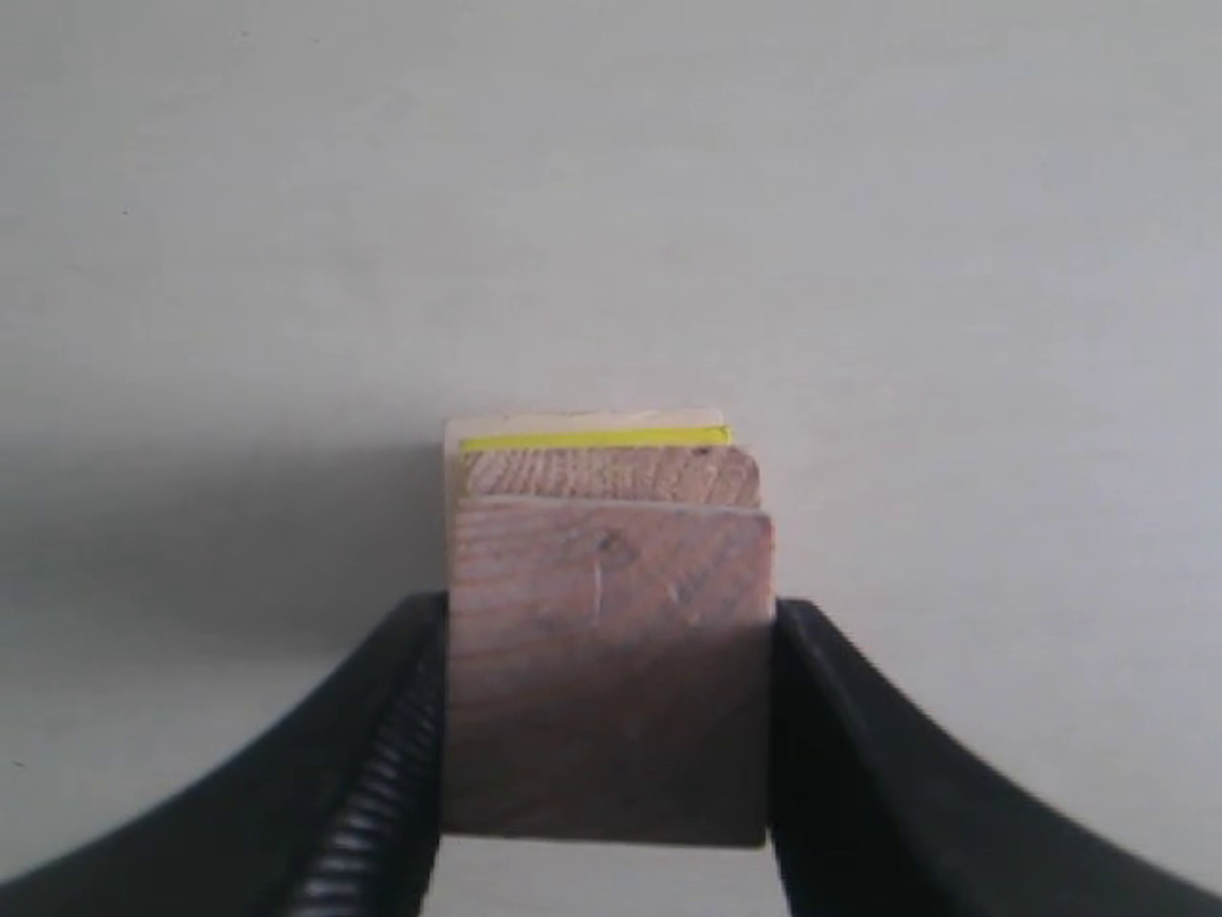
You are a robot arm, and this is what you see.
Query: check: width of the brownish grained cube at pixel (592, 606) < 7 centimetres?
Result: yep
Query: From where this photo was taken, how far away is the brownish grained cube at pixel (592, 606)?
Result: 10.8 centimetres
